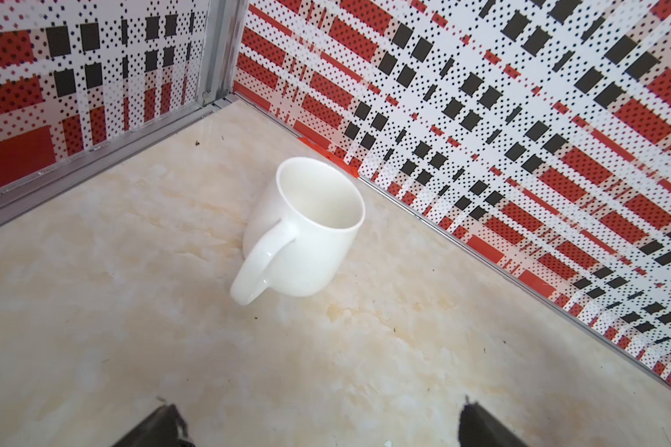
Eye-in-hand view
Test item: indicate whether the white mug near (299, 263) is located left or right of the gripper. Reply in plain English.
Looks like left.
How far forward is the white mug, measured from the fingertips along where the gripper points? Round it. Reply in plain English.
14 centimetres forward.
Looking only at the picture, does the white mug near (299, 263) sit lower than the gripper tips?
No.
